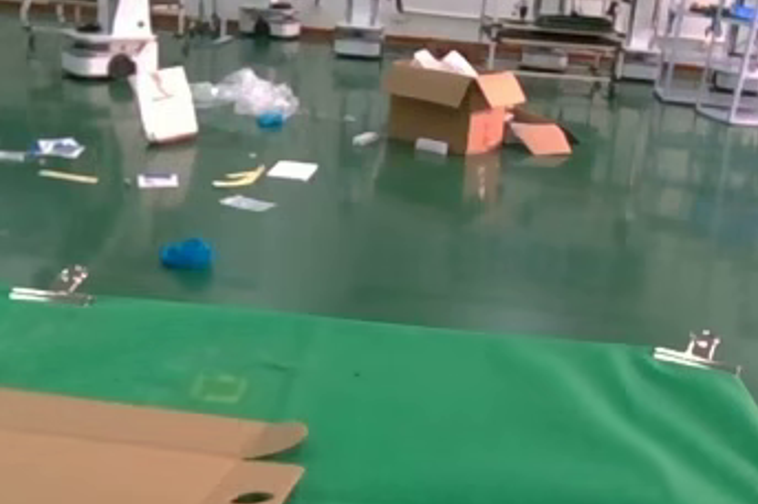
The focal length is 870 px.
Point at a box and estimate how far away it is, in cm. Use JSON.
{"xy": [446, 106], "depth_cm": 429.0}
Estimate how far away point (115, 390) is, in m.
0.656
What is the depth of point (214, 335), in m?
0.752
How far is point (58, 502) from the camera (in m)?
0.467
